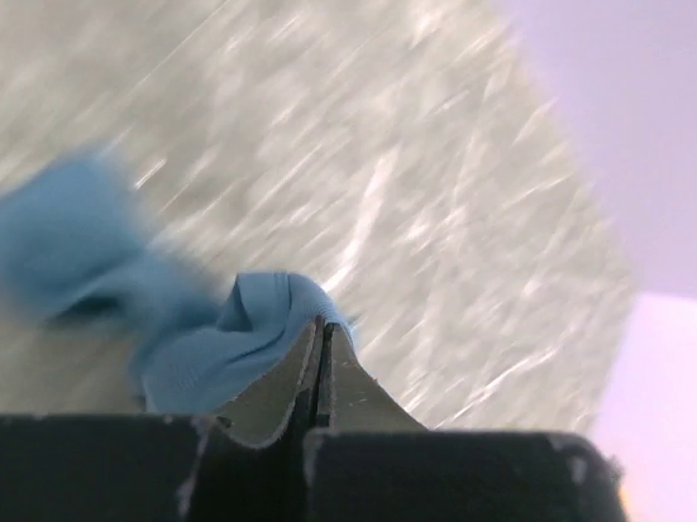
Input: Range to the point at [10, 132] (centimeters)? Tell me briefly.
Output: The distance between the lens and the point at [10, 132] is 19.6 centimeters.
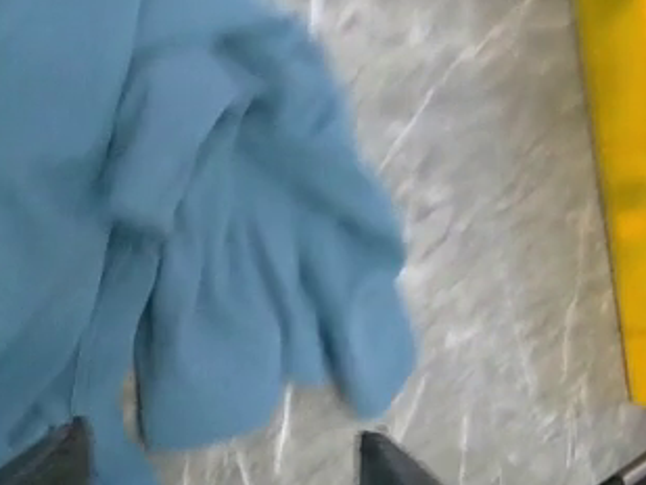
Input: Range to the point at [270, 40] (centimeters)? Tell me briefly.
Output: The distance between the lens and the point at [270, 40] is 33.1 centimeters.
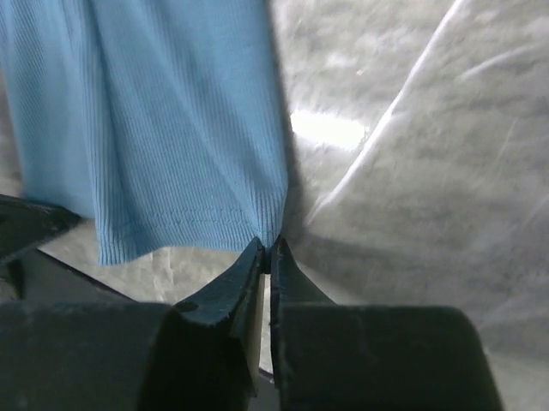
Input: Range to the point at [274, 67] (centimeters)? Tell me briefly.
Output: The distance between the lens and the point at [274, 67] is 12.3 centimeters.
